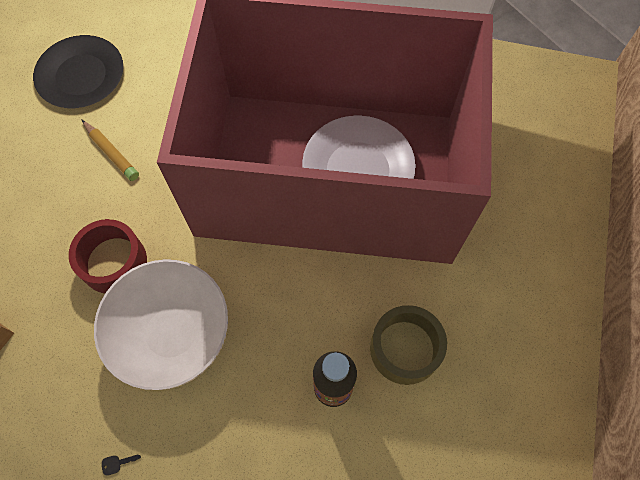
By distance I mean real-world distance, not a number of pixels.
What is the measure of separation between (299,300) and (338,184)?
229 millimetres

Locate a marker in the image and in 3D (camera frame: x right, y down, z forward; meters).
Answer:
(111, 152), at (-0.319, -0.134, 0.937)

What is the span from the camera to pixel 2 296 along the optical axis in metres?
0.87

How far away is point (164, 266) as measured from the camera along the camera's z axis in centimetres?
83.6

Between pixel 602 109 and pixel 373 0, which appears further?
pixel 373 0

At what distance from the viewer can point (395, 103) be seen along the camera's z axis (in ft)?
3.15

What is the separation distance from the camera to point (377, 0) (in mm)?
2166

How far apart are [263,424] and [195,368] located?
116 millimetres

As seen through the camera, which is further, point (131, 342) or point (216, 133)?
point (216, 133)

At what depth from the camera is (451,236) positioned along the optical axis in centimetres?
79.7

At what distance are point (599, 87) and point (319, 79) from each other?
46.5cm

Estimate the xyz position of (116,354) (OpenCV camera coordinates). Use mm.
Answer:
(-269, 151, 809)

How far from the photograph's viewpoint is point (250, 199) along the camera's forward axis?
2.503 ft

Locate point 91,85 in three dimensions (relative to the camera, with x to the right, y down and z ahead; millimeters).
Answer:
(-373, -252, 1001)

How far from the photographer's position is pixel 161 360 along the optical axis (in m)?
0.83

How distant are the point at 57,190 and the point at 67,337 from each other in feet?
0.76

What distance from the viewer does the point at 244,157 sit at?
95.1 cm
